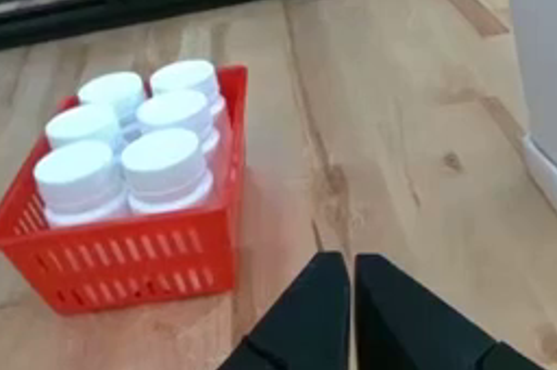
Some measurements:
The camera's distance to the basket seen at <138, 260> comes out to 31.5 cm.
